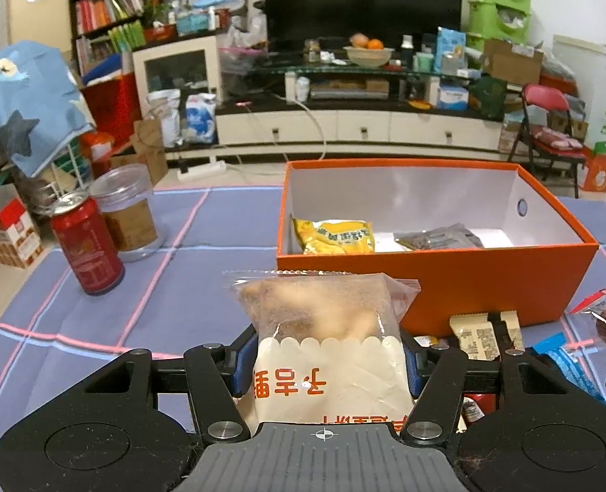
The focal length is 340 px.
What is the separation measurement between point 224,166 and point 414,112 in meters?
0.907

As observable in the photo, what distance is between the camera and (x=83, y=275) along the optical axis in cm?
33.2

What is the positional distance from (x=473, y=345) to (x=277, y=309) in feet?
0.627

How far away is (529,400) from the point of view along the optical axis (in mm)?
59

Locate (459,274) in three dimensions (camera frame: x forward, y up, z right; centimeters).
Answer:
(23.2, -2.1, 11.6)

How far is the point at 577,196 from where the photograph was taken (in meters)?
1.187

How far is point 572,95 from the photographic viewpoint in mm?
1232

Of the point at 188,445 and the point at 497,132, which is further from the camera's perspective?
the point at 497,132

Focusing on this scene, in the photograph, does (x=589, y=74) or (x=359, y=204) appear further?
(x=589, y=74)

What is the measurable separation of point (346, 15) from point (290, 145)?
732mm

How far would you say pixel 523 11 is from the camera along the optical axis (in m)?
1.225

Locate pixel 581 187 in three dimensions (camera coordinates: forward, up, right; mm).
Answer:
(1327, 325, 1467)

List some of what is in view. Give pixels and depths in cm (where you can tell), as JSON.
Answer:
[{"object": "white-and-clear bread packet", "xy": [329, 331]}, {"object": "red can", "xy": [88, 249], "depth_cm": 32.2}, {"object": "dark packet", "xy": [440, 240]}, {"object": "yellow snack bag", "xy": [335, 236], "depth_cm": 33.3}, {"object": "red folding chair", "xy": [547, 99], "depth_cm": 113.9}, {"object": "orange box", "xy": [435, 281], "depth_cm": 23.6}]

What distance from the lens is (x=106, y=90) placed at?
1.397 metres

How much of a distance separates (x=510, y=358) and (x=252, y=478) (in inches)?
2.89

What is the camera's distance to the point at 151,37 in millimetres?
1366

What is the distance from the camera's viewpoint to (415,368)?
9.7cm

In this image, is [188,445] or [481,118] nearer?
[188,445]
